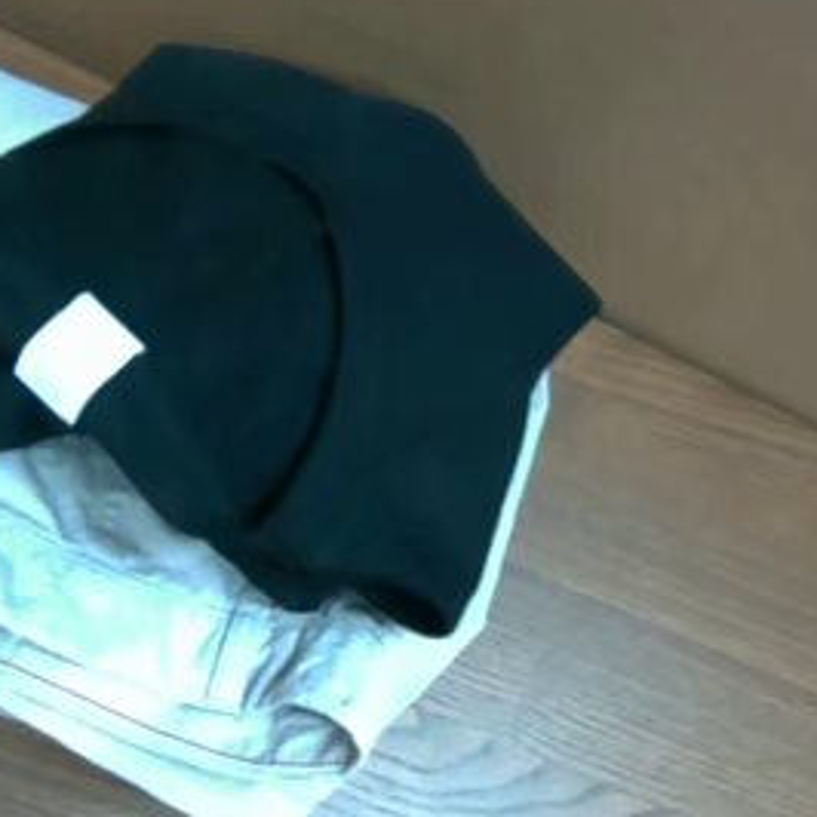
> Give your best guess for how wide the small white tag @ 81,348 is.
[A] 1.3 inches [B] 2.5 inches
[A] 1.3 inches
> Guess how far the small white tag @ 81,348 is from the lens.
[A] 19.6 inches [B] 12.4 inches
[B] 12.4 inches
